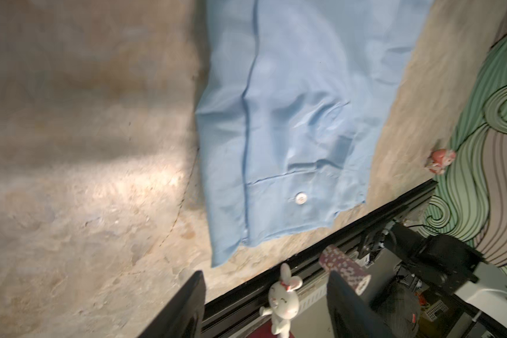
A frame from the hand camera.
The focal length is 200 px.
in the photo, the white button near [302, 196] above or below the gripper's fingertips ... above
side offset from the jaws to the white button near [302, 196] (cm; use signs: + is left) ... -3.8
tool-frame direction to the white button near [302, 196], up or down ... down
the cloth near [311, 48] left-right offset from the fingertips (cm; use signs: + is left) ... -3.4
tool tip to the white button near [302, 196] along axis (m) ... 0.100
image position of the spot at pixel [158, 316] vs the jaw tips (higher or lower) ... lower
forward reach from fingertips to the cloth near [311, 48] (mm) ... 96
